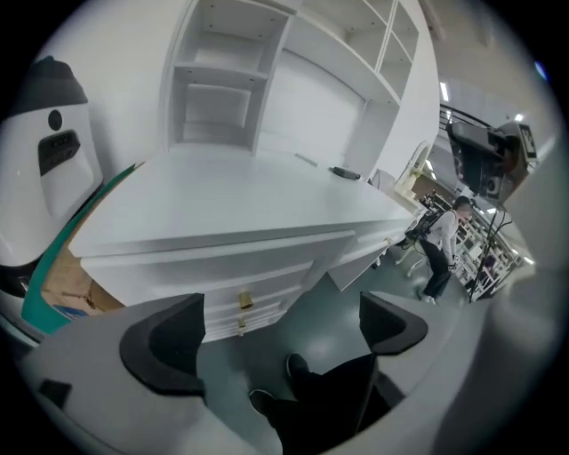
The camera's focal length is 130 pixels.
| depth of the little brass knob located at (245,300) | 20 cm |
| depth of pixel (264,245) | 15 cm |
| depth of the desk drawer located at (276,287) | 24 cm |
| depth of pixel (211,221) | 13 cm |
| depth of pixel (396,287) | 116 cm |
